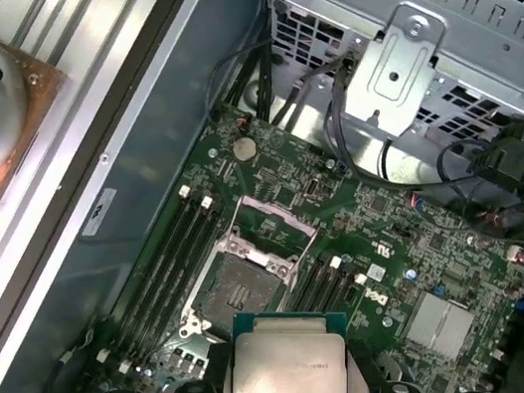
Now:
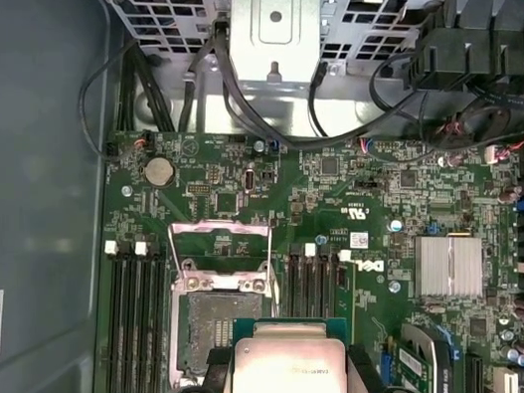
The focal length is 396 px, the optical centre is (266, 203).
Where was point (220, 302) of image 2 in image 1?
[246, 271]
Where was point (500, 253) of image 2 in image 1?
[485, 334]
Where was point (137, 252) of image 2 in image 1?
[202, 203]
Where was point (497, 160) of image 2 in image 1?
[516, 260]
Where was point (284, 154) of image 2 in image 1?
[347, 179]
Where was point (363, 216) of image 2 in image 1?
[387, 255]
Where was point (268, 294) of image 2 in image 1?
[286, 282]
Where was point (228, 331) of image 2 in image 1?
[242, 296]
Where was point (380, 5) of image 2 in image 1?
[477, 100]
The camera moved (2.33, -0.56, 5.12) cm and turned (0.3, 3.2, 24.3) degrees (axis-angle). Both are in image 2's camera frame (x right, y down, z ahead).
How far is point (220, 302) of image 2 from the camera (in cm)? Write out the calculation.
In image 1: (246, 271)
Lens distortion: small
Without the rotation = (246, 271) rotated by (-0.3, -3.2, -24.3) degrees = (255, 280)
Parallax in x = 255 − 220 = 35 px
Pixels from centre = 255 − 266 = -11 px
Depth = (focal length × move right − pixels from centre × move ahead) ÷ parallax = (396 × 2.33 − (-11) × 5.12) ÷ 35 = (922.68 − (-56.32)) ÷ 35 = 979 ÷ 35 = 28.0 cm
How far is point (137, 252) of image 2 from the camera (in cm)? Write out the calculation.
In image 1: (202, 203)
Lens distortion: small
Without the rotation = (202, 203) rotated by (-0.3, -3.2, -24.3) degrees = (186, 236)
Parallax in x = 186 − 137 = 49 px
Pixels from centre = 186 − 266 = -80 px
Depth = (focal length × move right − pixels from centre × move ahead) ÷ parallax = (396 × 2.33 − (-80) × 5.12) ÷ 49 = (922.68 − (-409.6)) ÷ 49 = 1332.28 ÷ 49 = 27.2 cm
